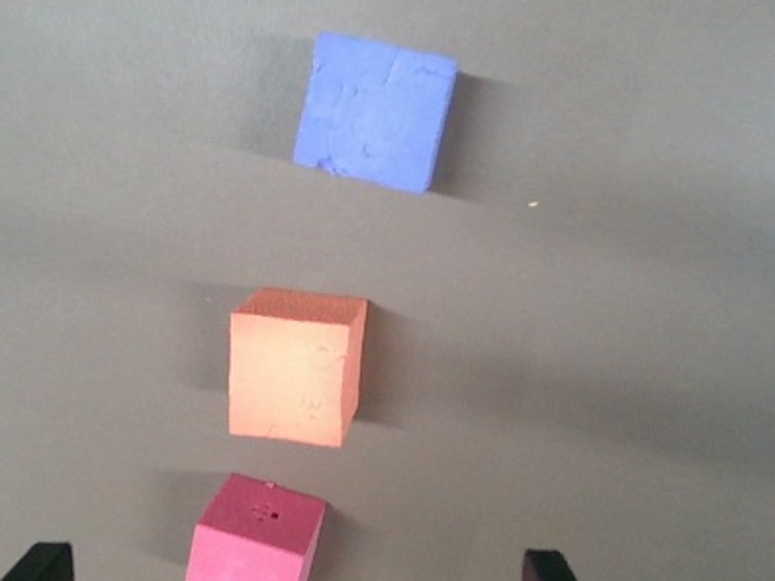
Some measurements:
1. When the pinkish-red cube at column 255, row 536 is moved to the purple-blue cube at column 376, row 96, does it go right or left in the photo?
right
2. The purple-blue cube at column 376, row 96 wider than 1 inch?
yes
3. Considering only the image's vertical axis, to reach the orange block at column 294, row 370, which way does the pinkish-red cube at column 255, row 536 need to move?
up
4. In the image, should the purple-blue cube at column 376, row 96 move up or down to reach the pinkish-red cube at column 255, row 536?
down
